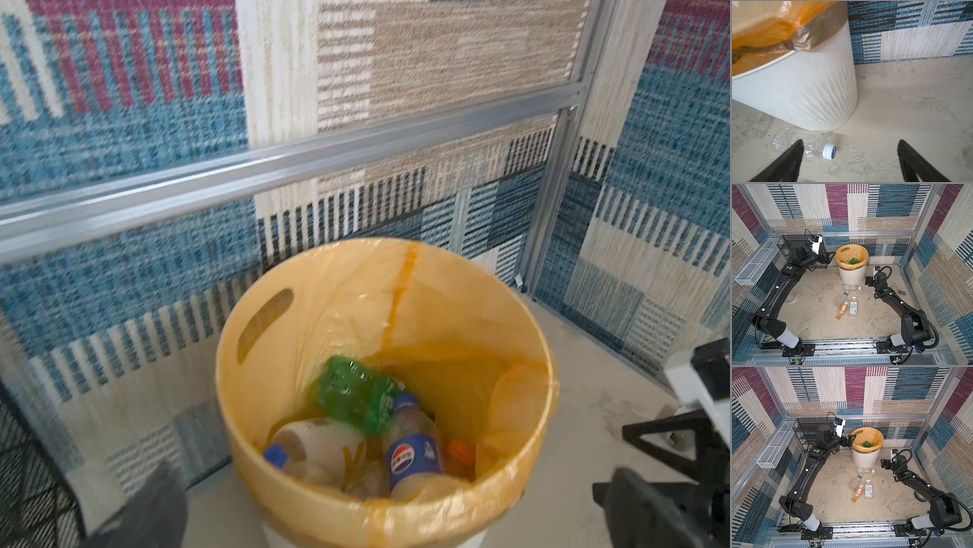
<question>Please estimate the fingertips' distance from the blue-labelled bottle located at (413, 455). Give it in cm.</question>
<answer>approx. 33.1 centimetres</answer>
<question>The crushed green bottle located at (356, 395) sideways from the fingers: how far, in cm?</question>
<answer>left 3.8 centimetres</answer>
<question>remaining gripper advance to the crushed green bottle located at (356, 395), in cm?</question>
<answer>approx. 29.3 centimetres</answer>
